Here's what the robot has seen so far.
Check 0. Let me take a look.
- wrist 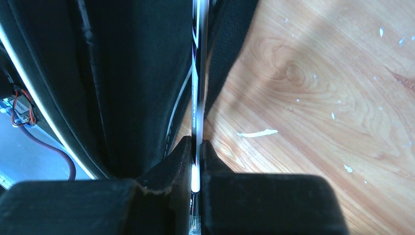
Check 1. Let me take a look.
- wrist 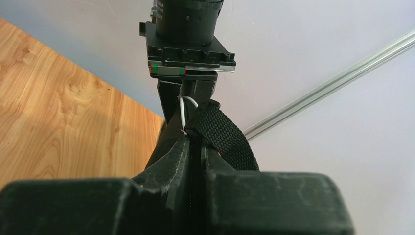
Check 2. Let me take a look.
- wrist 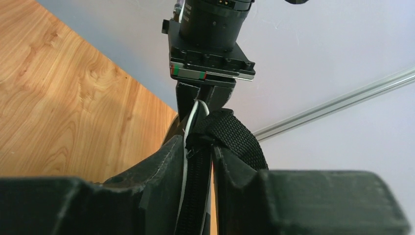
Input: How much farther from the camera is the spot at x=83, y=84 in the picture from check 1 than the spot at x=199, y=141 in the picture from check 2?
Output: 25 centimetres
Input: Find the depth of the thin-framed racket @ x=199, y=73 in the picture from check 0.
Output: about 10 centimetres
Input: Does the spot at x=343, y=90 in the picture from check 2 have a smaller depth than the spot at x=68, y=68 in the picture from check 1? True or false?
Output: false
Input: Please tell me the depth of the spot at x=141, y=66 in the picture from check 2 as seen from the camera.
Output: about 49 centimetres
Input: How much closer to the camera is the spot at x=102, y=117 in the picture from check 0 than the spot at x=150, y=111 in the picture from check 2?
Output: 27 centimetres
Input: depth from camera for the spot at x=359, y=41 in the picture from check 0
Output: about 11 centimetres
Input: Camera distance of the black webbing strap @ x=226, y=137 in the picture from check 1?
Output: about 12 centimetres
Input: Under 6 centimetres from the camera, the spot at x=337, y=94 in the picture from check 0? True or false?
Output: false
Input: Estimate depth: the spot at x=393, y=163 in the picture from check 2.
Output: about 52 centimetres
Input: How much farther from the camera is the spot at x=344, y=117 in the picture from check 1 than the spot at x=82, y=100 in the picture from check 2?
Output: 27 centimetres
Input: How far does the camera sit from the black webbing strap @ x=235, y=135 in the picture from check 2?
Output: about 13 centimetres
